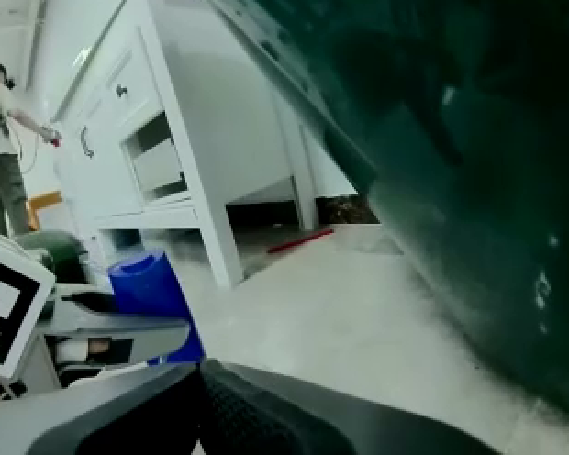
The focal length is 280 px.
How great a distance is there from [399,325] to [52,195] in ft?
9.446

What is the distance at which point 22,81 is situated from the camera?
2.952 meters

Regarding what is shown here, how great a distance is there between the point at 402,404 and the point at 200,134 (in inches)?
22.47

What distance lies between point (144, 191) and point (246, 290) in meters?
0.446

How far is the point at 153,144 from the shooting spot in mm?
721

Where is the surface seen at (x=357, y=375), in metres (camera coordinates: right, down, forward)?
(0.096, 0.178, 0.329)

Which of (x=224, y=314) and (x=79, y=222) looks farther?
(x=79, y=222)

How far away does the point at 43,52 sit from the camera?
215.6 cm

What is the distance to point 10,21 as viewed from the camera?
1.707 meters

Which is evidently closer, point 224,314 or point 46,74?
point 224,314

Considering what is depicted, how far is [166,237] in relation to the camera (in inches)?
51.53

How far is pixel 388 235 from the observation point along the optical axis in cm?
74.3

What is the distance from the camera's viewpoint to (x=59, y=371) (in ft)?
0.421

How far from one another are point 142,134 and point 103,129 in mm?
161

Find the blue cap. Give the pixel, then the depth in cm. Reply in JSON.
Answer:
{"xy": [149, 288], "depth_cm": 19.5}

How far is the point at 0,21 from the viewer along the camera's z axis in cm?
161.9

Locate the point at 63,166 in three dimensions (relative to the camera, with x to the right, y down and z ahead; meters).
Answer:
(-1.765, -0.518, 1.747)
